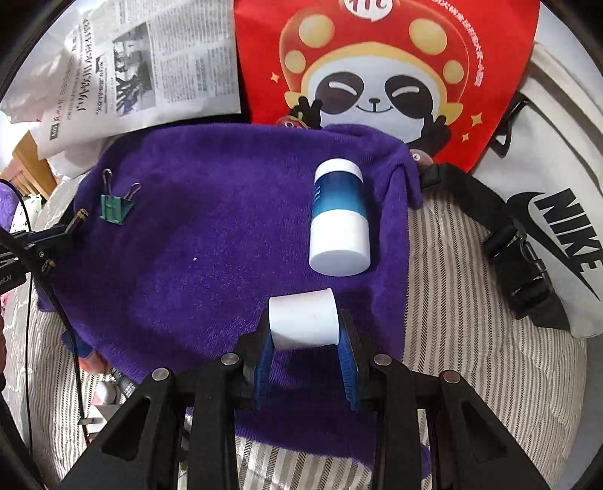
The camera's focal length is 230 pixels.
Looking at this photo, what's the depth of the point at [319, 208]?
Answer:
13.9 centimetres
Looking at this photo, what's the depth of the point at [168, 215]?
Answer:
17.3 centimetres
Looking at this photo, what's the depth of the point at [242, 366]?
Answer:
7.2 centimetres
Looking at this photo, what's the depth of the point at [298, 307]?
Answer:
10.4 centimetres
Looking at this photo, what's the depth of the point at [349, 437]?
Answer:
9.8 centimetres
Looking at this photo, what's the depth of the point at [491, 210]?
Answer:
15.9 centimetres
